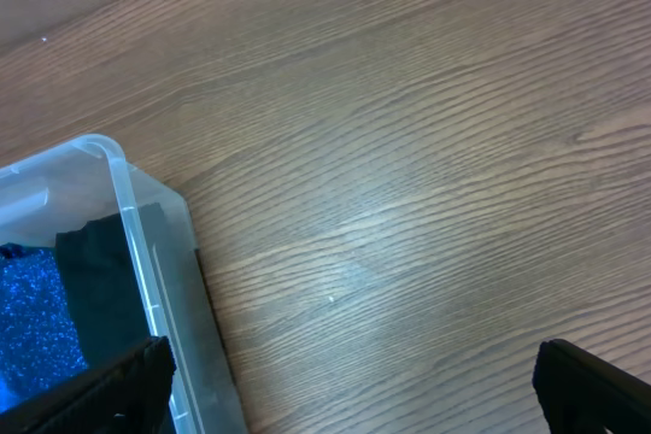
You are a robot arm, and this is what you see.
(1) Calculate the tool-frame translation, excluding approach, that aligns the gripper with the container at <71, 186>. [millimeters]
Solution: left: 268 mm and down: 56 mm
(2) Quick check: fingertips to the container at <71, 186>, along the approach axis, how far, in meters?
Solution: around 0.271 m
